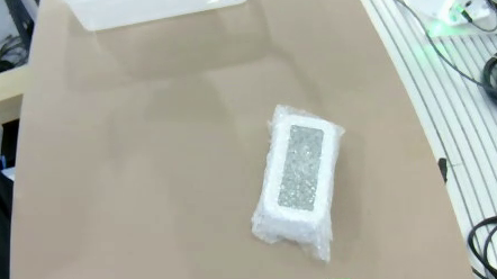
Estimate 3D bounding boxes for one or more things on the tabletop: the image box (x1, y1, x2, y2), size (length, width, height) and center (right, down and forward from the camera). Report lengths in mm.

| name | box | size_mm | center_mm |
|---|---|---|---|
| white bubble-wrapped package | [252, 106, 344, 261] | [176, 87, 57] | [60, 52, 488] |

